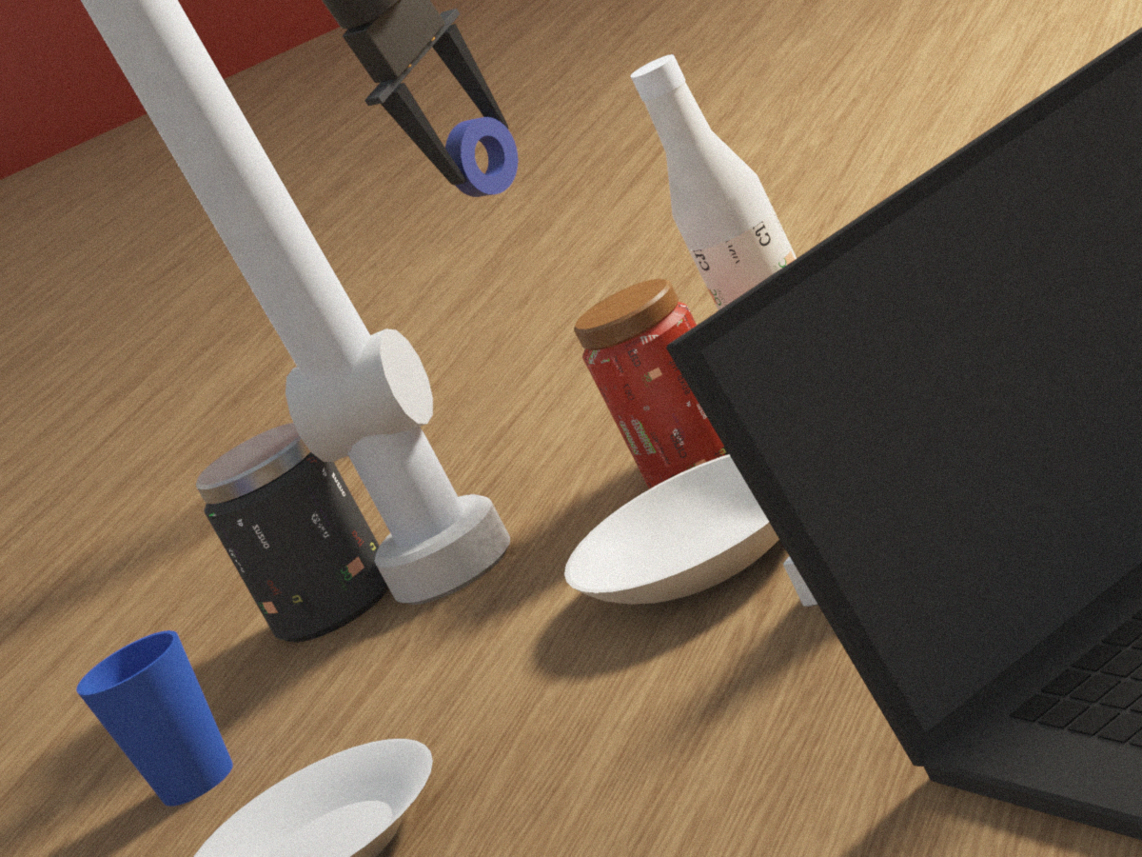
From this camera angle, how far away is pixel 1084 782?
0.971 m

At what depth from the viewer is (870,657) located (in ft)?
3.427

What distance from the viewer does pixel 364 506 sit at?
184.0 cm

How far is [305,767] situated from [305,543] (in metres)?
0.263

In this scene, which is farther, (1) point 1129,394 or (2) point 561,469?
(2) point 561,469

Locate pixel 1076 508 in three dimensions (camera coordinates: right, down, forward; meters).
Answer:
(0.223, 0.035, 1.092)

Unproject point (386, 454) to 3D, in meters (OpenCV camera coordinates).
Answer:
(-0.116, 0.016, 1.554)

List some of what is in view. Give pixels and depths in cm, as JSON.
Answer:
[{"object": "jar", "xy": [292, 534], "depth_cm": 158.4}]

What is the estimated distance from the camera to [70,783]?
5.181 ft

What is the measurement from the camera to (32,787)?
5.269ft

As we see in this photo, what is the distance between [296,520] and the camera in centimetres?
158.3

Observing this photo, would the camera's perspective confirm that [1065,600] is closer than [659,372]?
Yes

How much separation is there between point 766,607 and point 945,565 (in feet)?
0.842

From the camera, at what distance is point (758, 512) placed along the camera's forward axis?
142.8cm

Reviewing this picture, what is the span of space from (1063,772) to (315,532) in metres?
0.707

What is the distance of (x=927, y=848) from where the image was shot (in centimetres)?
100.5

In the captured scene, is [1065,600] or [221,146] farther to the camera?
[221,146]

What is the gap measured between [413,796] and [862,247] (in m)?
0.380
